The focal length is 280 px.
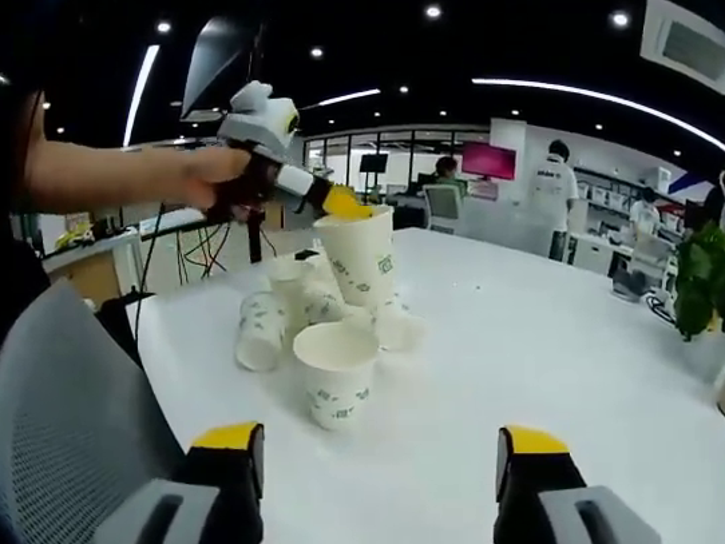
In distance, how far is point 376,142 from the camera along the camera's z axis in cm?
507.3

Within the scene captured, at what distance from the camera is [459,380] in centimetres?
30.2

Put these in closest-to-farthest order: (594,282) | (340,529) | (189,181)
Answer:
(340,529) → (189,181) → (594,282)

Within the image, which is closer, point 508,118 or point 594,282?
point 594,282

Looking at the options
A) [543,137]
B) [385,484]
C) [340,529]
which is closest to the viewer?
[340,529]

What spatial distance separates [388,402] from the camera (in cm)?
26.9

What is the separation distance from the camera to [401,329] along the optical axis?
0.348 metres

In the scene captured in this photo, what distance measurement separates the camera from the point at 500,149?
2566mm

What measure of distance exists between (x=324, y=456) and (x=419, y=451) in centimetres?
8.3

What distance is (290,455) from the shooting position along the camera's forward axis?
19.8cm

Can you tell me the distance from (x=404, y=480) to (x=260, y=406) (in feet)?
0.523

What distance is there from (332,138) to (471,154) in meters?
3.342

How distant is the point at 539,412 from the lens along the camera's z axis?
0.777ft

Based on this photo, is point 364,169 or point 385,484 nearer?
point 385,484

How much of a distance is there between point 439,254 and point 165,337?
78.4 centimetres

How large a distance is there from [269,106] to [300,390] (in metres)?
0.300

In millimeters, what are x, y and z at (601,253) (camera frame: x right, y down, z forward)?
(2221, -228, 1944)

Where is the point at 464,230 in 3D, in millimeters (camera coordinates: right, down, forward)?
(466, -195, 1227)

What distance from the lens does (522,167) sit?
400.4 centimetres

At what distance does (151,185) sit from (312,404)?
265 millimetres

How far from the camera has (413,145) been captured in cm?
496.7

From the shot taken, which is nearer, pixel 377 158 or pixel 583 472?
pixel 583 472

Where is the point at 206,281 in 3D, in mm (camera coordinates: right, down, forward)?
(-361, 16, 584)
